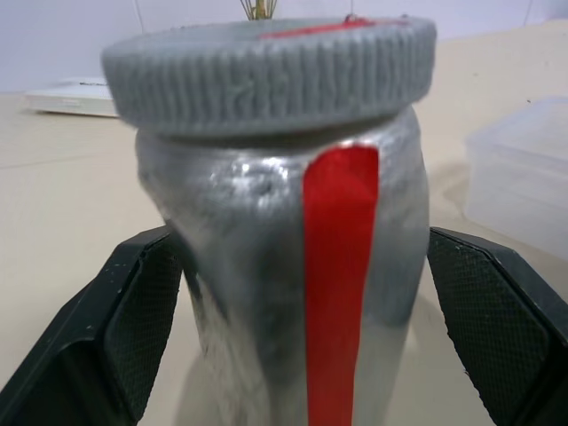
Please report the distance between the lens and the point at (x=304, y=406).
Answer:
Its depth is about 0.07 m.
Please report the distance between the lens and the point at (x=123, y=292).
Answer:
Its depth is about 0.06 m.
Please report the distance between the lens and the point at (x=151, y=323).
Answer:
Its depth is about 0.07 m.
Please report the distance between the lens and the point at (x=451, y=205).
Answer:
Its depth is about 0.21 m.
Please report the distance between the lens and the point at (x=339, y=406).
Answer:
Its depth is about 0.07 m.
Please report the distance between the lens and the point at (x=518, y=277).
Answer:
Its depth is about 0.07 m.
